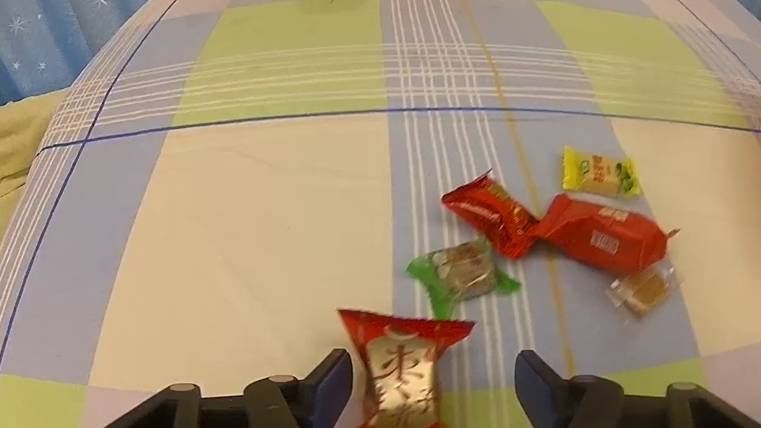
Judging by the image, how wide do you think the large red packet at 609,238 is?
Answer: Just about 2.9 cm.
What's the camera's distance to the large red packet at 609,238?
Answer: Depth: 19.8 cm.
